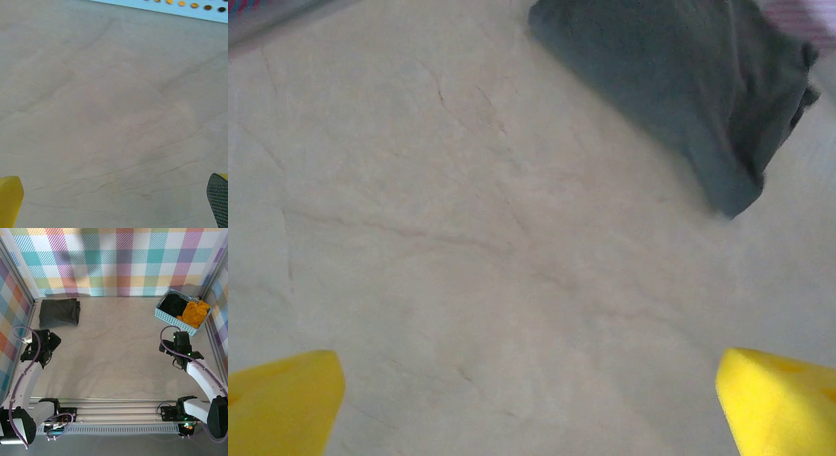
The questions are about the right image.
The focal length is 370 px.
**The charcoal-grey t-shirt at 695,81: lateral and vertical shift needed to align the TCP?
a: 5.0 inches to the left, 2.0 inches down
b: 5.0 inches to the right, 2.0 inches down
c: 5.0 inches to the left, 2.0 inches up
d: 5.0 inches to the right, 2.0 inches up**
d

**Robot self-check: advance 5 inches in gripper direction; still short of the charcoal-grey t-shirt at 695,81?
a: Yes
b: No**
a

